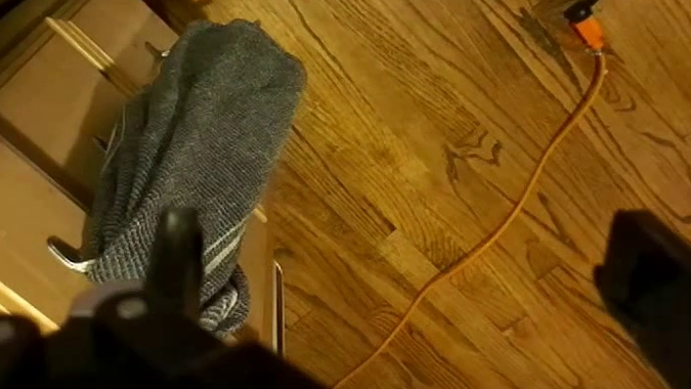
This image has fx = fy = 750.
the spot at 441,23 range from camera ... 47 inches
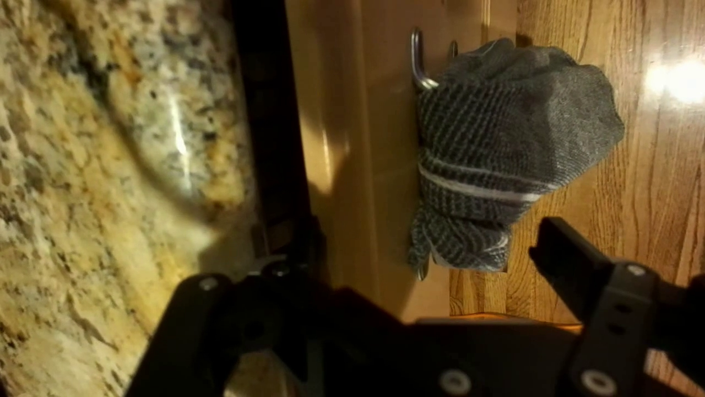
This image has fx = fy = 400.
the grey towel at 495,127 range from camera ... 7 inches
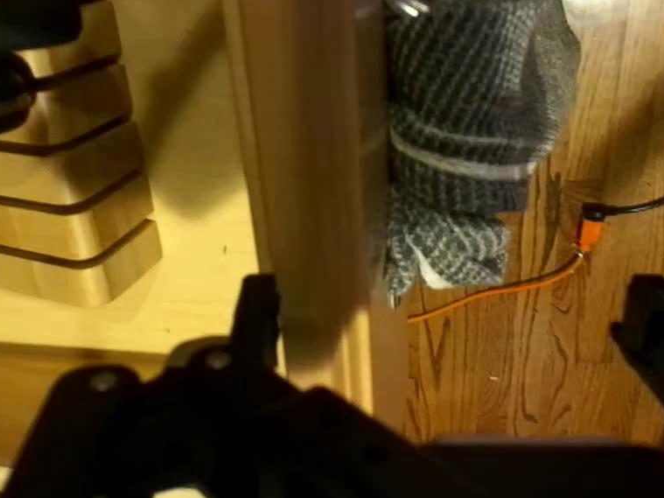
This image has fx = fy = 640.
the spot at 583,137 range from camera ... 38 inches
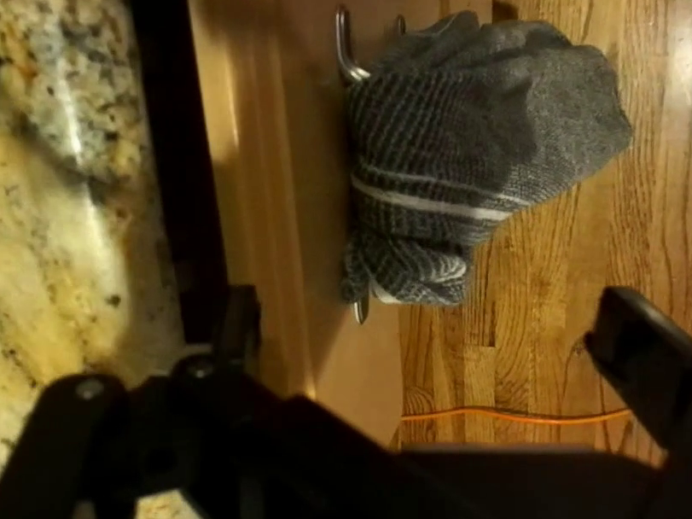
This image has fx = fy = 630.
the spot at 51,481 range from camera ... 3 inches
